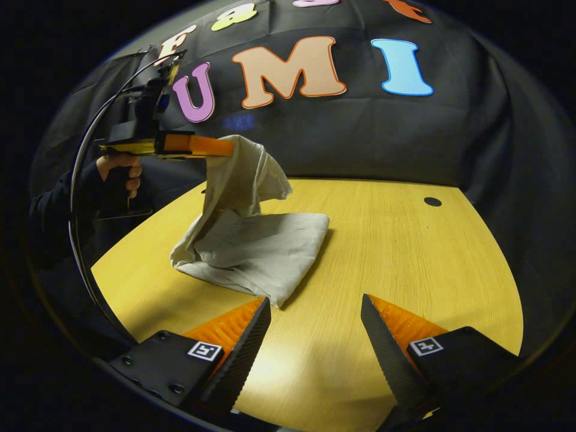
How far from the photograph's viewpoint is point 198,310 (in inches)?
10.78

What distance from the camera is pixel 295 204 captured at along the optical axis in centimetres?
55.5

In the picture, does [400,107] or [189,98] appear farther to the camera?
[189,98]

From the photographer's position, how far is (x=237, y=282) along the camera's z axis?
0.306 meters

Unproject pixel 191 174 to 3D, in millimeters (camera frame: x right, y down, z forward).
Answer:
(-485, -231, 856)

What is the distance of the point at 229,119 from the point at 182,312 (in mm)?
685

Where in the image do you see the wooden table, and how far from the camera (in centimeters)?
[407, 258], 29.4 centimeters

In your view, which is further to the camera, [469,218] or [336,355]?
[469,218]

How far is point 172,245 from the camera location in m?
0.474

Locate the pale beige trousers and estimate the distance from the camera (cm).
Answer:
[264,246], 34.9 cm

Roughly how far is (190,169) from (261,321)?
92.3cm

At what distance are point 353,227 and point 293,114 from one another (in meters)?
0.439

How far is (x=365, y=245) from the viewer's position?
354 mm

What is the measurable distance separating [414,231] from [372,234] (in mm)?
97

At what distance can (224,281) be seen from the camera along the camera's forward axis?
0.317 meters

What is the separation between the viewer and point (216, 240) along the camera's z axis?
370 millimetres

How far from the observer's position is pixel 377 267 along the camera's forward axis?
11.72 inches

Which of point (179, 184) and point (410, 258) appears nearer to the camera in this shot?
point (410, 258)

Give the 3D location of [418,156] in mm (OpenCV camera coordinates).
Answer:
(403, -221, 477)

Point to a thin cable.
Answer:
(73,181)
